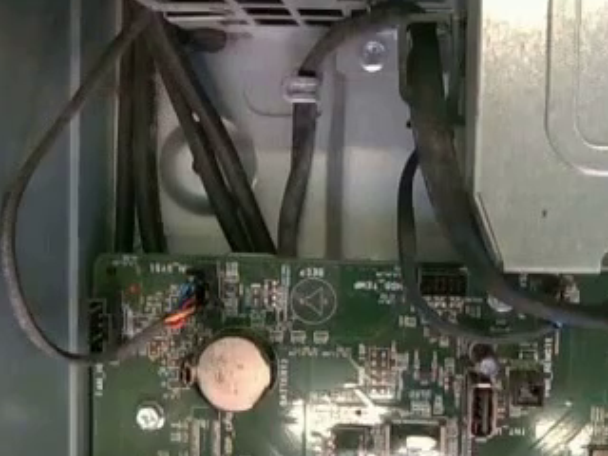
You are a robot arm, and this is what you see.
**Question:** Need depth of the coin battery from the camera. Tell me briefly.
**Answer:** The camera is 202 millimetres from the coin battery.

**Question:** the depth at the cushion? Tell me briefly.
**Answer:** There isn't a cushion in this view.

